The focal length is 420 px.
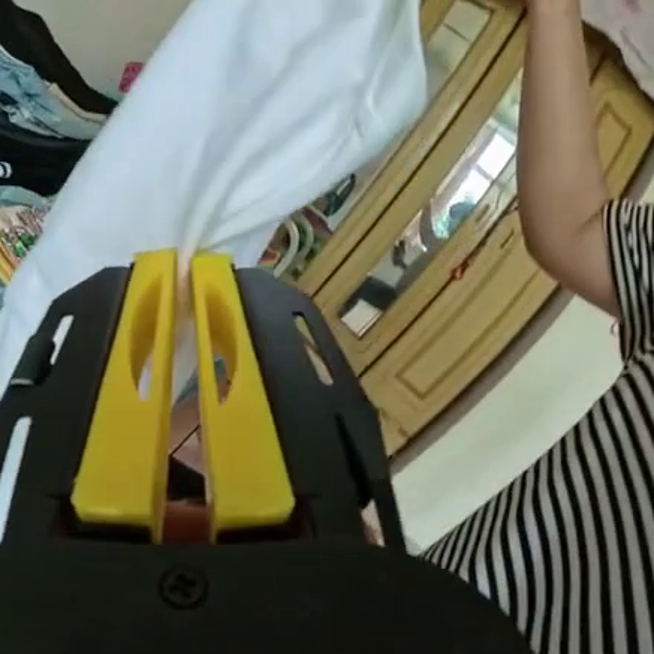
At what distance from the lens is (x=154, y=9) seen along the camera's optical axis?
1052 millimetres

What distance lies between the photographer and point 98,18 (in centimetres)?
89.0

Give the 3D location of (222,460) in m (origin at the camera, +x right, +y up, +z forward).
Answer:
(-0.017, -0.024, 0.071)

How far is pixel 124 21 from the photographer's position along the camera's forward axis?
0.984 m

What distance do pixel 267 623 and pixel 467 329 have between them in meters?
1.894

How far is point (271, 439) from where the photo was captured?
7.7cm

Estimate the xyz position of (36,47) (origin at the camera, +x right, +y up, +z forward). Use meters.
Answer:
(-0.507, 0.526, 0.536)

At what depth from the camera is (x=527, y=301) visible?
178.9cm

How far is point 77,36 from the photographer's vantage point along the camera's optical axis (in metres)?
0.871

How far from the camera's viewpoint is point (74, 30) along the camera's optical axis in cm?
84.7

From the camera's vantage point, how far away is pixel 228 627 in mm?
48

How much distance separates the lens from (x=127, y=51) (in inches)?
42.85

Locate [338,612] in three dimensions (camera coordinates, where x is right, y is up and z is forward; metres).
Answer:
(0.005, -0.040, 0.053)

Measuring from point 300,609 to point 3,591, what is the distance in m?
0.040
